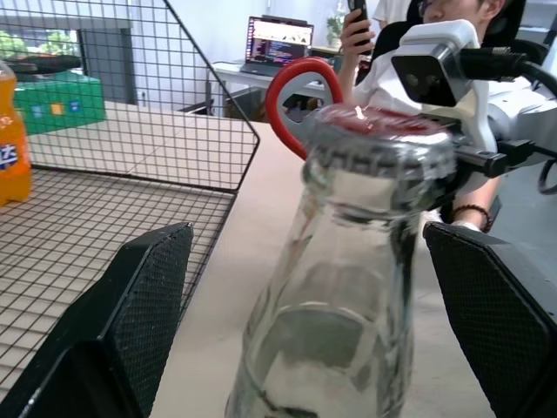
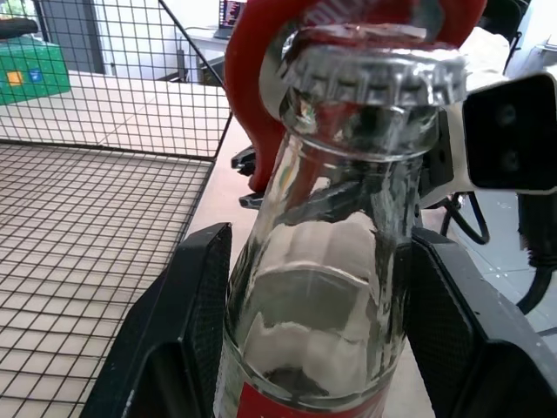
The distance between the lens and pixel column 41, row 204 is 30.9 cm.
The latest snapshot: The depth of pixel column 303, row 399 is 7.9 cm.
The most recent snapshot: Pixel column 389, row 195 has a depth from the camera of 7.3 cm.
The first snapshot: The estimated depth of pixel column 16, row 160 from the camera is 33.2 cm.
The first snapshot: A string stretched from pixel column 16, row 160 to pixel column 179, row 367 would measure 27.3 cm.
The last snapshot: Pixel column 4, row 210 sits 29.5 cm from the camera.
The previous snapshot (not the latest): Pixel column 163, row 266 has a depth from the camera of 7.7 cm.
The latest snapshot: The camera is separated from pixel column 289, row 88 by 7.5 cm.
